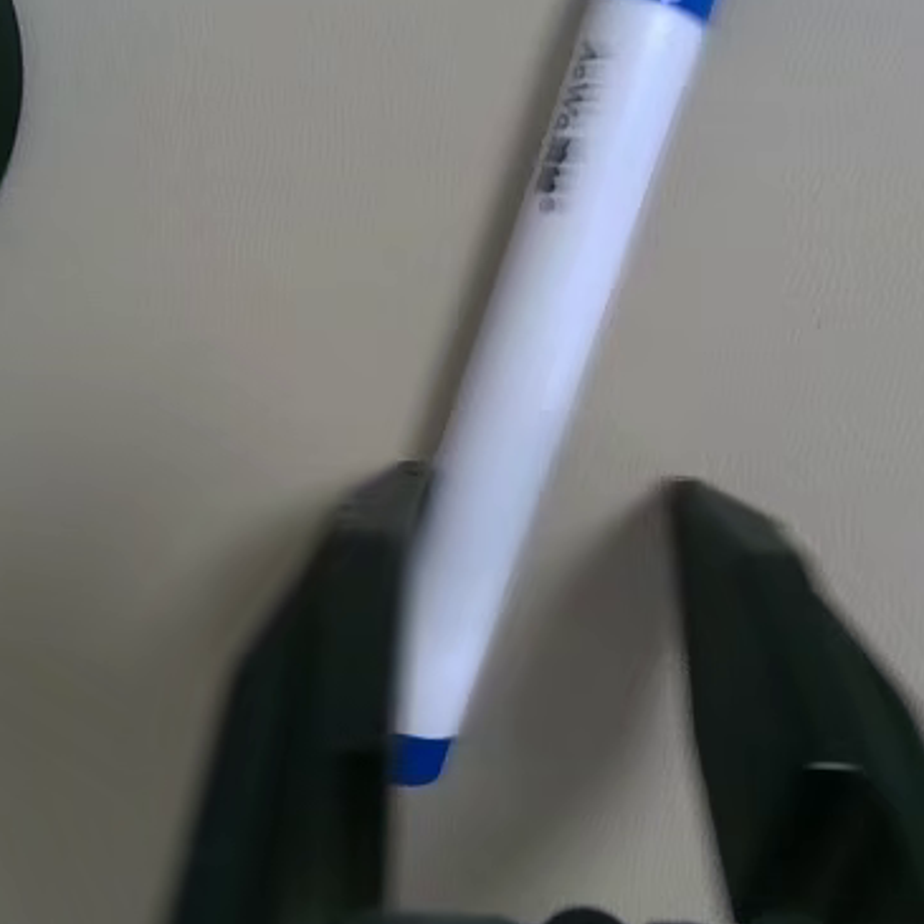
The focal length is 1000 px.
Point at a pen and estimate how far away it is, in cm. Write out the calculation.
Position in the image: (550, 299)
Endpoints: (495, 287), (601, 323)
Apparent size = sqrt((601 - 495)^2 + (323 - 287)^2) = 112 px
Physical size: about 1.4 cm
Depth = focal length * physical size / apparent size = 1000 * 1.4 / 112 = 12.5 cm
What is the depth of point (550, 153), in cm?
12.6
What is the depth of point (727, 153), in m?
0.130
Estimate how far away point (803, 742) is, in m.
0.080
